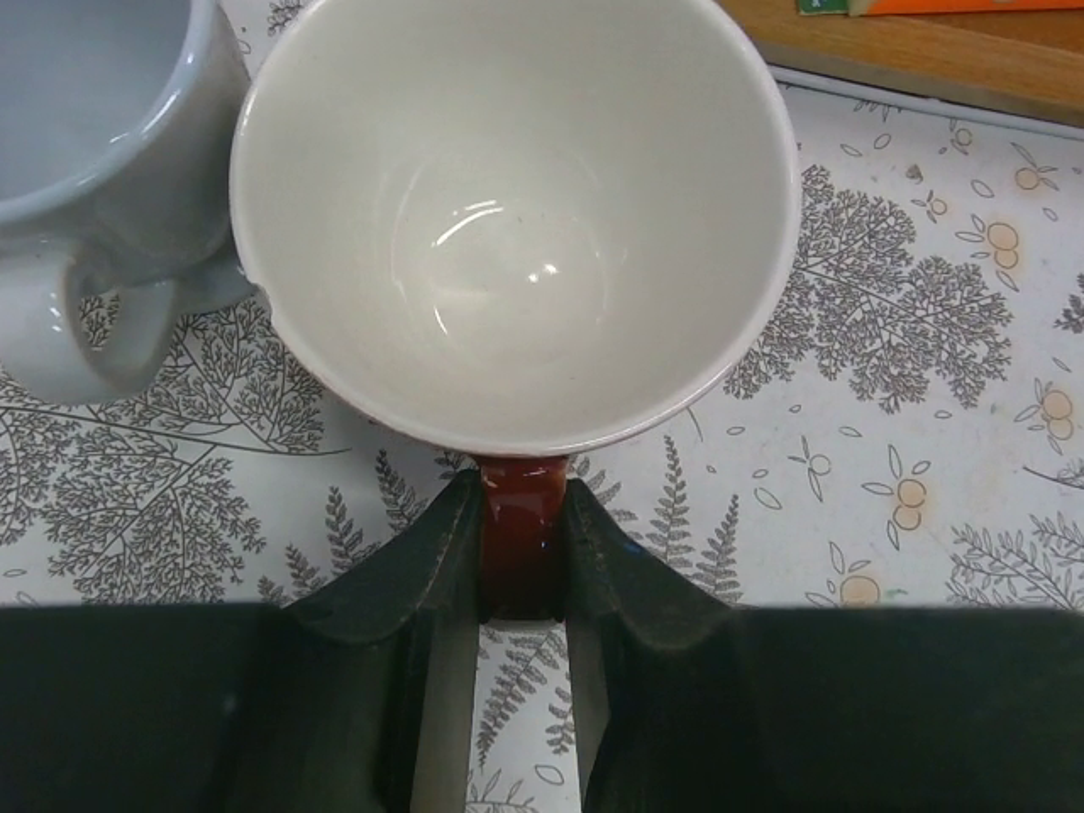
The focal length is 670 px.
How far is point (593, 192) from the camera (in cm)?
17.5
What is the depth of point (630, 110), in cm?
16.1
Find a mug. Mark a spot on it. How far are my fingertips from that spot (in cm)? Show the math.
Where the fingertips would meet: pixel (522, 493), depth ≈ 14.9 cm
Mug: pixel (517, 212), depth ≈ 17.9 cm
Forward = object depth - fingertip depth = 17.9 - 14.9 = 3.0 cm
Right of the fingertips ≈ -0.2 cm
Down from the fingertips ≈ -7.2 cm
Total distance = √(forward² + right² + down²) = √(3.0² + (-0.2)² + (-7.2)²) = 7.8 cm
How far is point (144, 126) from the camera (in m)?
0.11
